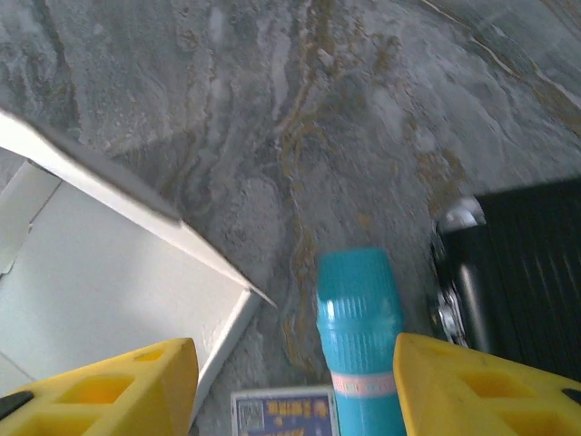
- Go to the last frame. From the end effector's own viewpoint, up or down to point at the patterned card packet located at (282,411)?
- Down, in the camera frame.
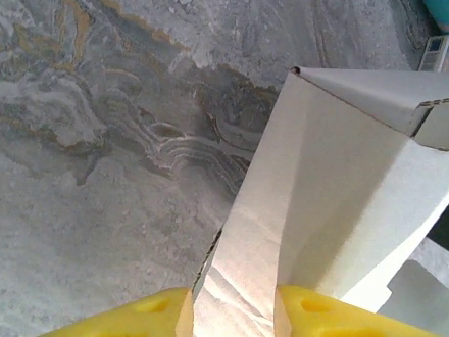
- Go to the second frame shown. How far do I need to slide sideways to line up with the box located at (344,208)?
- Probably 0.025m right.
